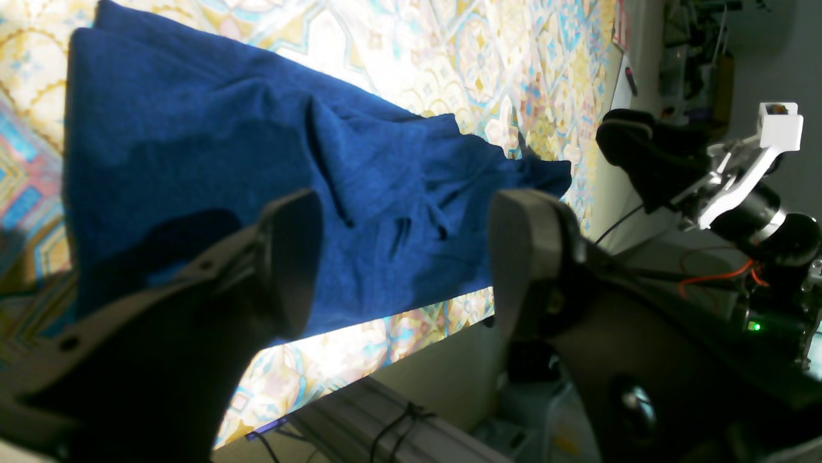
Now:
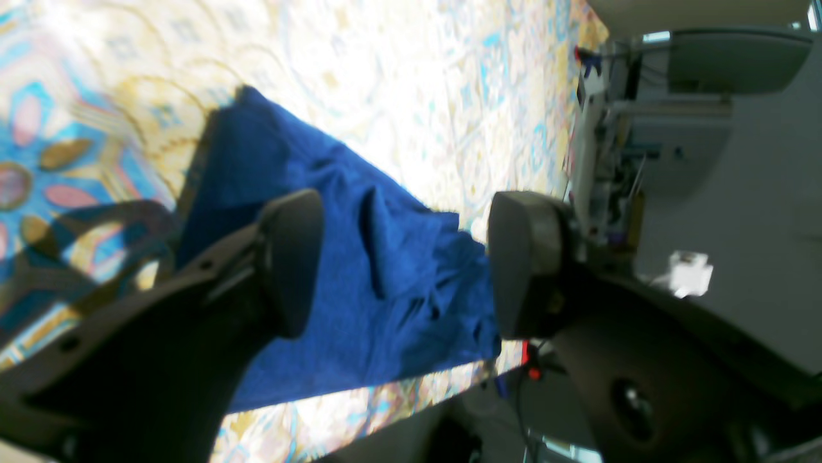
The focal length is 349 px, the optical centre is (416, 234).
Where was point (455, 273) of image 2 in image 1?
[464, 185]
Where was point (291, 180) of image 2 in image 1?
[183, 103]
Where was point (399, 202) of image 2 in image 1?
[368, 113]
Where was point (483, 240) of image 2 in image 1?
[502, 143]
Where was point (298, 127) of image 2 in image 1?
[193, 39]
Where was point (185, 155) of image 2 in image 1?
[57, 102]
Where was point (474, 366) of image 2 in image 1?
hidden
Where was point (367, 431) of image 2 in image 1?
[392, 358]
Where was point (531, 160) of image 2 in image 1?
[562, 35]
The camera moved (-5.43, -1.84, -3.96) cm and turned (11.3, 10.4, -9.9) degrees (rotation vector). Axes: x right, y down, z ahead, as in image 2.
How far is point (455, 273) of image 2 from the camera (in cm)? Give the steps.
In image 1: (464, 185)
Lens distortion: small
With the camera's turn undone = (464, 185) rotated by (-11.3, -10.4, 9.9) degrees = (402, 258)
Shift in x = 402 - 455 = -53 px
Pixels from centre = 402 - 416 = -14 px
Depth = (focal length * move right - pixels from centre * move ahead) / shift = (349 * (-5.43) - (-14) * (-3.96)) / (-53) = (-1895.07 - 55.44) / (-53) = -1950.51 / (-53) = 36.8 cm
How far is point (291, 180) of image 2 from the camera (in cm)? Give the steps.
In image 1: (183, 103)
Lens distortion: small
With the camera's turn undone = (183, 103) rotated by (-11.3, -10.4, 9.9) degrees = (123, 119)
Shift in x = 123 - 291 = -168 px
Pixels from centre = 123 - 416 = -293 px
Depth = (focal length * move right - pixels from centre * move ahead) / shift = (349 * (-5.43) - (-293) * (-3.96)) / (-168) = (-1895.07 - 1160.28) / (-168) = -3055.35 / (-168) = 18.2 cm
